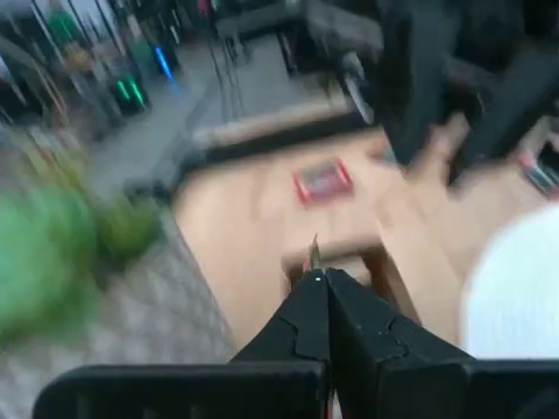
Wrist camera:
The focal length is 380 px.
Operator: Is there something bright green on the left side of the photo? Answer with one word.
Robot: Yes
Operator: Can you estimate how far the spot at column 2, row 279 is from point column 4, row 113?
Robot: About 15.1ft.
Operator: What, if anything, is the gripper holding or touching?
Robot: It's too blurry to be sure, but nothing can clearly be seen held in the gripper.
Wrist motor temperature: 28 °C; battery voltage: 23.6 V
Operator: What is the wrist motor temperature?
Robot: The wrist motor temperature is 28 °C.
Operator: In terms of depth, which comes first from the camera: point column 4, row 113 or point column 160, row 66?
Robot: Point column 4, row 113.
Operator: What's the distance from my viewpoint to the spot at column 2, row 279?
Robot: About 0.5ft.
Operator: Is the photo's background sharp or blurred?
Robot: Blurred
